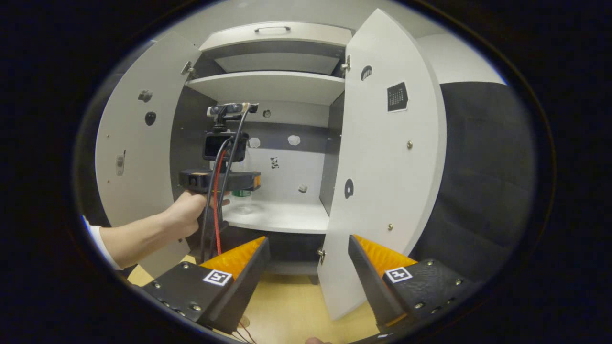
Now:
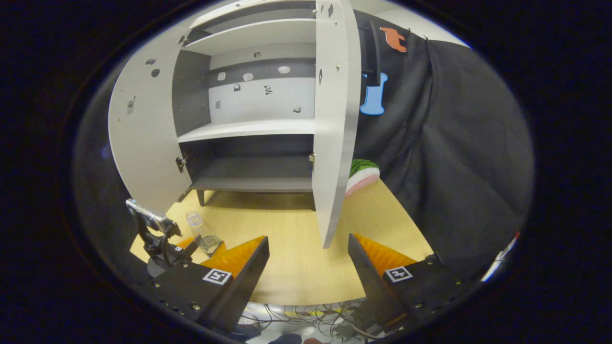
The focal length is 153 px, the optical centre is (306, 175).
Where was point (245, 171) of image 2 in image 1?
hidden
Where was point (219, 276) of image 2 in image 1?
on the gripper
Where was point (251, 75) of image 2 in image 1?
[258, 141]
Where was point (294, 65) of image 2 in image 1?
[304, 136]
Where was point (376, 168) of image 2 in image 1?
hidden
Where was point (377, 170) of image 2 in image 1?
hidden
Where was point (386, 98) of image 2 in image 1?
hidden
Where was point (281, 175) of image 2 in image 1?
[282, 257]
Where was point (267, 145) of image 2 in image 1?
hidden
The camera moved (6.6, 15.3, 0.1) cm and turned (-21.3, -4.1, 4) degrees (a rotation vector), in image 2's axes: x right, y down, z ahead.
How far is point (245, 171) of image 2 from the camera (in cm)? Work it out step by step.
Match in image 1: hidden, so can't triangulate
Depth by eye: about 60.8 cm
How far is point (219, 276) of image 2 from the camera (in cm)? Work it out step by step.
Match in image 1: it moves with the camera, so can't triangulate
Depth by eye: about 6.2 cm
